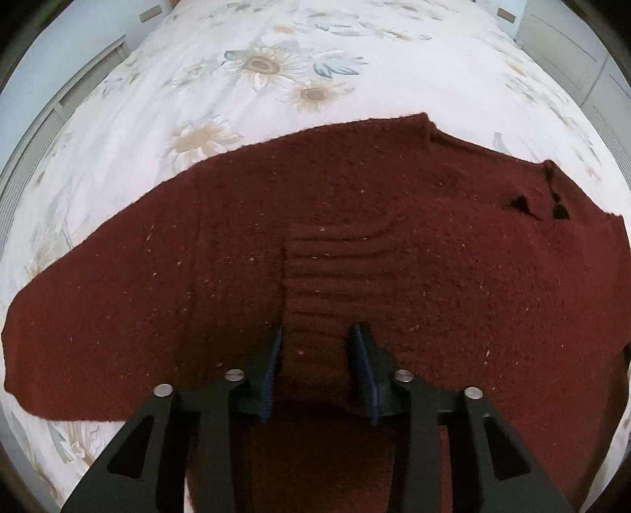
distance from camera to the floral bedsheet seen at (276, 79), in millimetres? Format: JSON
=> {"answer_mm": 205}
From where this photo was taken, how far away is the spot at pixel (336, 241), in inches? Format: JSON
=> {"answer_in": 5.0}
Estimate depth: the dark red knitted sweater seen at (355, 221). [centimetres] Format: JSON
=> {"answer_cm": 13.2}
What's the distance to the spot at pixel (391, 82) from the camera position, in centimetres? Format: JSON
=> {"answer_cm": 19.8}
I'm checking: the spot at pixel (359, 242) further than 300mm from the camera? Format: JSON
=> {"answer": false}
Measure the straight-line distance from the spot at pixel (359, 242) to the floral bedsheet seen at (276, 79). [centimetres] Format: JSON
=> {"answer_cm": 21.5}
